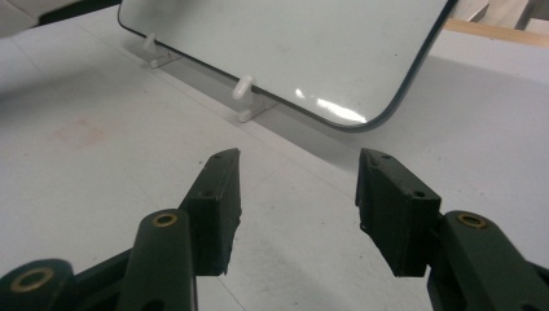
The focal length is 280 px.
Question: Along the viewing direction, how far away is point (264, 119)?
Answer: 25.1 cm from the camera.

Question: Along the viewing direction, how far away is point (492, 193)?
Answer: 17.9 cm from the camera.

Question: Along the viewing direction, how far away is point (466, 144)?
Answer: 21.0 cm from the camera.

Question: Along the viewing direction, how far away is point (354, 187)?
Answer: 19.1 cm from the camera.

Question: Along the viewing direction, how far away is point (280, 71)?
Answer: 22.3 cm from the camera.

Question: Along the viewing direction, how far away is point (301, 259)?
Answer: 15.8 cm from the camera.

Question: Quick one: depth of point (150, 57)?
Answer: It's about 35.3 cm away.

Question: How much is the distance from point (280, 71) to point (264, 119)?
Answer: Somewhere around 4.6 cm.

